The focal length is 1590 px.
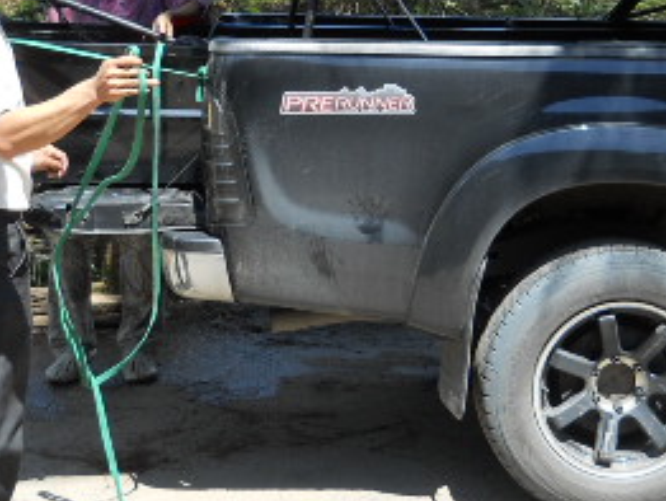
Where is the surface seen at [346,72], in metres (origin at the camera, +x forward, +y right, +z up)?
(4.63, 0.04, 0.52)

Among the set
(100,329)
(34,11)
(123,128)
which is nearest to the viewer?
(123,128)

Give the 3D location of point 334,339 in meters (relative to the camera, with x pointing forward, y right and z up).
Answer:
(6.87, 0.01, -0.38)

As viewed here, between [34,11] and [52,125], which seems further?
[34,11]

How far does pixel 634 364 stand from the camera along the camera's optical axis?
15.6 ft

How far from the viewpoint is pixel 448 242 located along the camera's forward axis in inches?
184

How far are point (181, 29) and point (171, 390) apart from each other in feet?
4.57

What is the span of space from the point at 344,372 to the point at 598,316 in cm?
186

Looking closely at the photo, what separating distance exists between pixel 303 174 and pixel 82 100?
2.78ft

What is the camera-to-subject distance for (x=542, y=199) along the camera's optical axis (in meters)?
4.77

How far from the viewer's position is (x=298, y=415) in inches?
232

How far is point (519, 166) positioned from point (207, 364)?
2.28 metres

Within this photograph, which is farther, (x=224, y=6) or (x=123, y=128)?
(x=224, y=6)

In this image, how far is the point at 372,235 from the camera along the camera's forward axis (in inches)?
186

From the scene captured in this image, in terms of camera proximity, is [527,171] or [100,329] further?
[100,329]

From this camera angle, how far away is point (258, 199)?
470cm

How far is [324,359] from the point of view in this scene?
6.59 m

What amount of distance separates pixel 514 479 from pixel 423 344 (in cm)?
192

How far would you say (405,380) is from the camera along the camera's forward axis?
20.7 ft

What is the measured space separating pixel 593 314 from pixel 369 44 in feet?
3.42

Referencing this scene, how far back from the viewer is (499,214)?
4.62 meters

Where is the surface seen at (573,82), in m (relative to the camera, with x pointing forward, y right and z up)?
(4.62, 0.71, 0.49)

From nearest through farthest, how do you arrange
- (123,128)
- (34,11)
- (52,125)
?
(52,125), (123,128), (34,11)
